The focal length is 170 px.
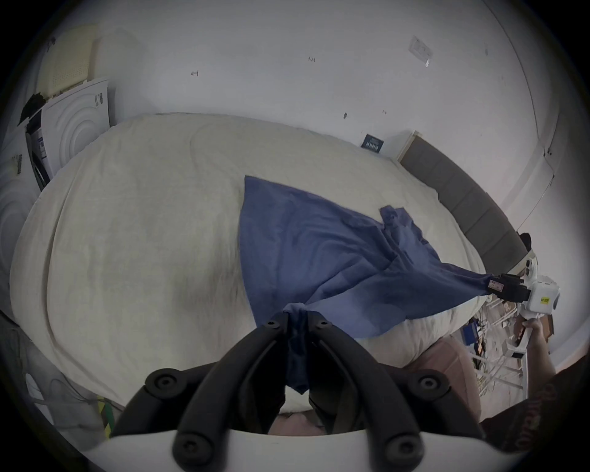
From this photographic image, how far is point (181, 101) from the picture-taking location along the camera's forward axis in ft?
2.257

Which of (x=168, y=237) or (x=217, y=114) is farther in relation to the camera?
(x=217, y=114)

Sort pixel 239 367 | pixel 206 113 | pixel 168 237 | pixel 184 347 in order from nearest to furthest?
pixel 239 367
pixel 184 347
pixel 168 237
pixel 206 113

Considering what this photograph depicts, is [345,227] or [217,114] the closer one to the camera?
[345,227]

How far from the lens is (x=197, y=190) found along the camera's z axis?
357 mm

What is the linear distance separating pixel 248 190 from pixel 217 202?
77 millimetres

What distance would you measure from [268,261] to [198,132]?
2.034ft

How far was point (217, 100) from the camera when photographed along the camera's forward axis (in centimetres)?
76.3

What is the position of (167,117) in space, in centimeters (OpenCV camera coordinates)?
(-67.8, -63.4, 61.7)

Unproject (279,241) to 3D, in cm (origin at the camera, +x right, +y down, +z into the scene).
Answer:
(-2.9, 0.9, 32.6)

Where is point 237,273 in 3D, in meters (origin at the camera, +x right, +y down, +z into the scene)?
(-0.098, 0.061, 0.280)

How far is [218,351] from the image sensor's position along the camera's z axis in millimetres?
202

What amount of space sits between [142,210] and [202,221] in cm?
14.9

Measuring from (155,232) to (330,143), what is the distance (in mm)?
957

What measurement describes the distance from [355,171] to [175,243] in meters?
0.712

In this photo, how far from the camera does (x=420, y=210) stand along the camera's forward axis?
0.694 m

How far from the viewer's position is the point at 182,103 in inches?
27.47

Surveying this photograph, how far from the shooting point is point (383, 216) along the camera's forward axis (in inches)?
20.38

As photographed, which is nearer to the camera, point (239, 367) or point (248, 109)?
point (239, 367)

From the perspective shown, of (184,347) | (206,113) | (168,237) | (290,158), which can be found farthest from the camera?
(206,113)

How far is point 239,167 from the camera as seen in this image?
455 mm

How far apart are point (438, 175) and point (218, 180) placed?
3.859ft

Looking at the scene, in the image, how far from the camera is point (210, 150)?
47.5 centimetres
